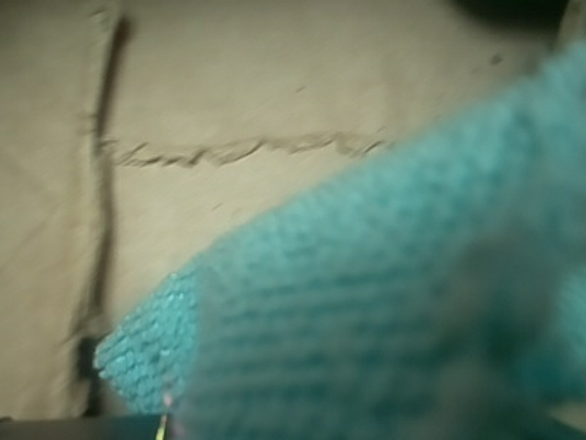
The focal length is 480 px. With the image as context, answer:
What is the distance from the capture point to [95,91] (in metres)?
0.130

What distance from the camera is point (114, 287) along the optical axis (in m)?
0.118

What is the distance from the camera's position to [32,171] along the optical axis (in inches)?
4.90

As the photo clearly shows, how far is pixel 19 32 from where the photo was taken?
0.444 ft

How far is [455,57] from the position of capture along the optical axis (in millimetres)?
137

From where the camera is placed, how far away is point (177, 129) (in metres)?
0.130

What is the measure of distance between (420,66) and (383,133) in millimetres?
21

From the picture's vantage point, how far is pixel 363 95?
13.3 cm

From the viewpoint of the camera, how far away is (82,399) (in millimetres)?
108

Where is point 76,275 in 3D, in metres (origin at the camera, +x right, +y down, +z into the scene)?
(-0.055, 0.014, 0.116)

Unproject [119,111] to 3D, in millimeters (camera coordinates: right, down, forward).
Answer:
(-47, -30, 130)

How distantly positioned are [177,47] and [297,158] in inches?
1.85

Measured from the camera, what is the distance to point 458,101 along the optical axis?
0.437 ft

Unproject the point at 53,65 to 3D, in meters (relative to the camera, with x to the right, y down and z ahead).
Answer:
(-0.068, -0.045, 0.133)

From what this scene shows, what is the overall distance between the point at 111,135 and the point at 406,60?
0.081m

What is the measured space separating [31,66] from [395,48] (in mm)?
102

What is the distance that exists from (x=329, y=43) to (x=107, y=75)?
62 millimetres

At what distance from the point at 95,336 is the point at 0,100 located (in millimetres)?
75
